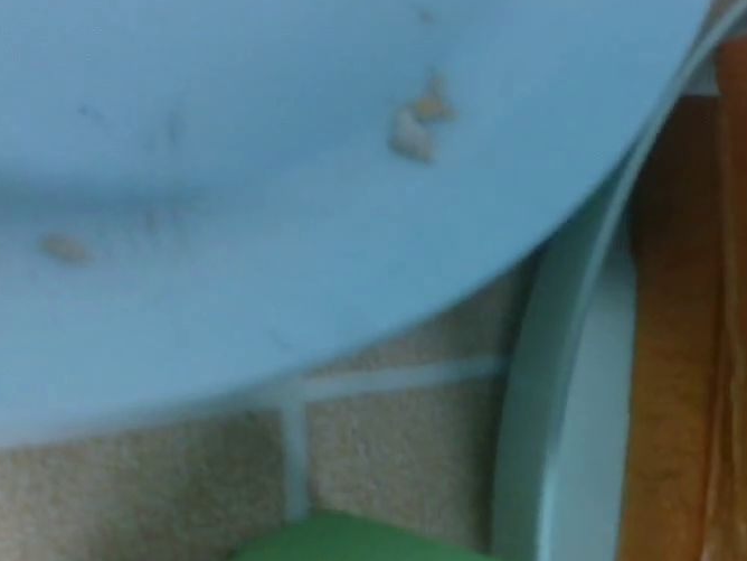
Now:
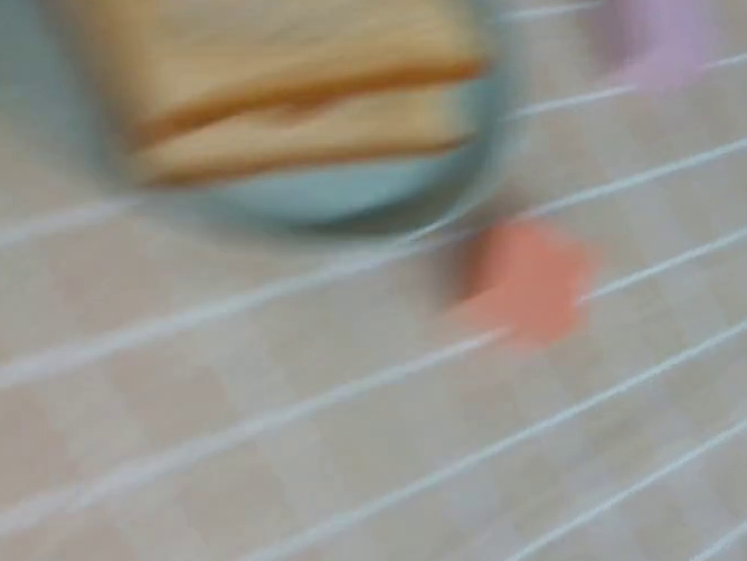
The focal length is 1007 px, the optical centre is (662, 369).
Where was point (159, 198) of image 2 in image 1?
out of view
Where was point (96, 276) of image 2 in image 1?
out of view
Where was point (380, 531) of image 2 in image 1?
out of view
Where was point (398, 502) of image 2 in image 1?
out of view
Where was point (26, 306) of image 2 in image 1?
out of view
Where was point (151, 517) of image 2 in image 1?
out of view
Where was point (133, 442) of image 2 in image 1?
out of view
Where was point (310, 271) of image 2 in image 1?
out of view
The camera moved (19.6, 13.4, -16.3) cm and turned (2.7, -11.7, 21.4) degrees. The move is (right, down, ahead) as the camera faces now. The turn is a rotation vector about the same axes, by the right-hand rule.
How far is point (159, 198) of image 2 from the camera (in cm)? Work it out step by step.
In image 1: out of view, so can't triangulate
Depth by eye ≈ 31.4 cm
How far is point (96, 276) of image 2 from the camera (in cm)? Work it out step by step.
In image 1: out of view, so can't triangulate
Depth by eye ≈ 29.9 cm
